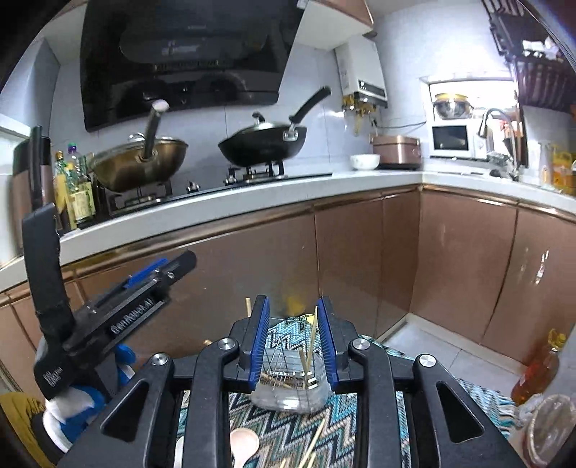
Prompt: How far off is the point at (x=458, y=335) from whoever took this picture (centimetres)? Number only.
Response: 78.7

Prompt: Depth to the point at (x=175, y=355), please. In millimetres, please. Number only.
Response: 420

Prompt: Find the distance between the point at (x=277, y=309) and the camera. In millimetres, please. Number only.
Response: 550

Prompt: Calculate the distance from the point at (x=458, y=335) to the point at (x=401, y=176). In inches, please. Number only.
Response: 31.6

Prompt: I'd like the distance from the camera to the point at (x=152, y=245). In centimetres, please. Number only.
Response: 35.3

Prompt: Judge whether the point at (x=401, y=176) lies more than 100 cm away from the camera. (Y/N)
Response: N

